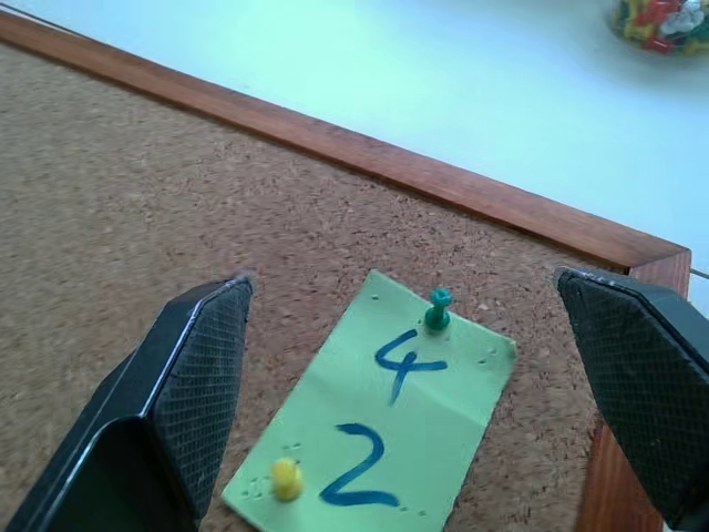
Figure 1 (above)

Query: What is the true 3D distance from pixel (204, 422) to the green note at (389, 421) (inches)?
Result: About 2.4 inches.
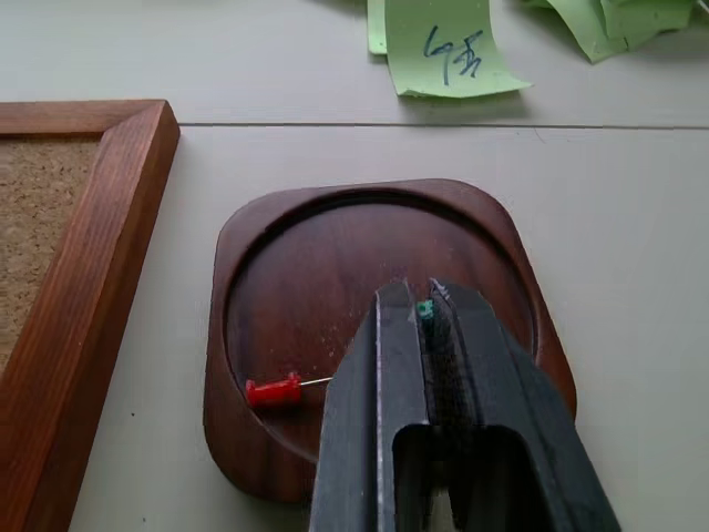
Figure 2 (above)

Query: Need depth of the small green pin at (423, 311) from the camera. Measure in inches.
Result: About 3.4 inches.
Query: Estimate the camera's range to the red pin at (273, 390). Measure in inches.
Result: About 4.2 inches.
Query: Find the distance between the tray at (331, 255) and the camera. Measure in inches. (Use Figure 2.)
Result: About 5.3 inches.
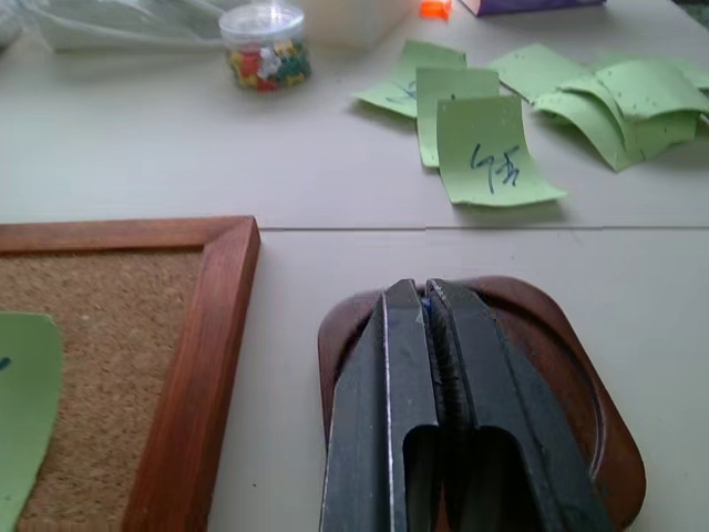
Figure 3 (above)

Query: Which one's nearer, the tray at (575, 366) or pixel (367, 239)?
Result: The tray at (575, 366).
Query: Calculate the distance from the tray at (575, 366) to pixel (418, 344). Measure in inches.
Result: About 3.8 inches.
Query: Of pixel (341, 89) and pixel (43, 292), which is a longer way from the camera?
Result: Pixel (341, 89).
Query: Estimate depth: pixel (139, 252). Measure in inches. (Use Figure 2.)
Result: About 5.5 inches.
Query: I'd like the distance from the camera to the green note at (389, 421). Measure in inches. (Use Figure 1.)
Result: About 4.7 inches.
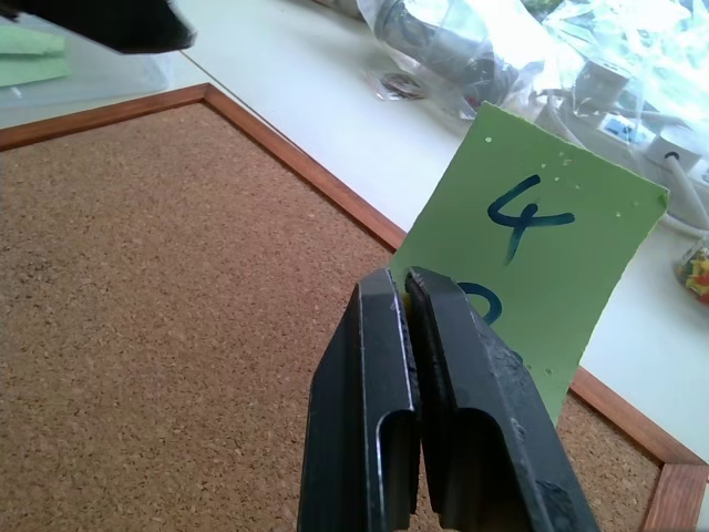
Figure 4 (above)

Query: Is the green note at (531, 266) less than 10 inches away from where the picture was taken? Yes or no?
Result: Yes.
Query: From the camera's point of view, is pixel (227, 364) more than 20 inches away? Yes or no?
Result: No.
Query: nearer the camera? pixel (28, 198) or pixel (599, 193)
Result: Pixel (599, 193).
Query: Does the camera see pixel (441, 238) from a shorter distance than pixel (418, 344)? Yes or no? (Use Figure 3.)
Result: No.
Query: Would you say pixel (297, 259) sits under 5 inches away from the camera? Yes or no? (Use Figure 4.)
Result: No.
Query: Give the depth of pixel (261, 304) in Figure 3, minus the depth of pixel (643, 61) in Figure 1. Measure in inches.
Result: -2.4 inches.
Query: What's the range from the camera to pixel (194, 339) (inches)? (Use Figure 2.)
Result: About 5.0 inches.
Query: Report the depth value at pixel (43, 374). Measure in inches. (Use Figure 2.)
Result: About 4.2 inches.
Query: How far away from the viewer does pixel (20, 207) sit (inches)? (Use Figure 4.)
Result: About 8.7 inches.
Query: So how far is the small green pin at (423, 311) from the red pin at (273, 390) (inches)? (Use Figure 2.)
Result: About 1.8 inches.
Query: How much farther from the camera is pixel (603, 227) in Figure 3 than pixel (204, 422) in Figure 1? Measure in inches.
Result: 5.2 inches.
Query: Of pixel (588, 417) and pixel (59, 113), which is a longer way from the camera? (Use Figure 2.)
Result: Pixel (59, 113).
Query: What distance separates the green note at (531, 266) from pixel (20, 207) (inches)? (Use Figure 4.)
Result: About 9.6 inches.
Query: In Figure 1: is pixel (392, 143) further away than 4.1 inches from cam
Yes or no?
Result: Yes.
